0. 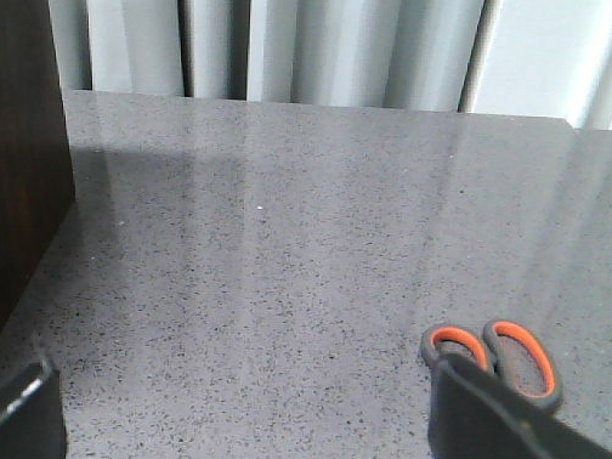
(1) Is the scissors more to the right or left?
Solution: right
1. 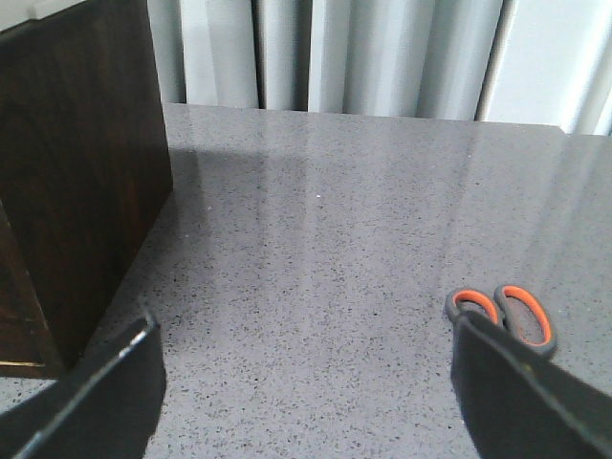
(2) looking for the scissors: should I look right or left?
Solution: right
